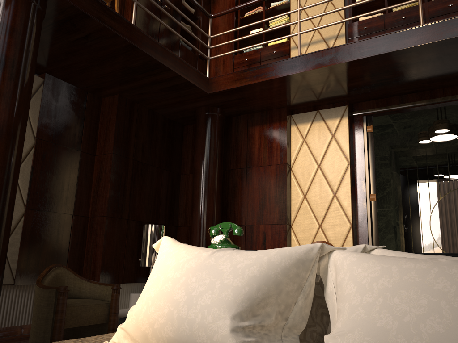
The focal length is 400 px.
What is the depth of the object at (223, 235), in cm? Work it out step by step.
Edges: (209, 234), (243, 234)
Real size ≈ 16.0 cm
Apparent size = 243 − 209 = 34 px
Distance from the camera = focal length × real size ÷ apparent size = 400 × 16.0 ÷ 34 = 188.2 cm
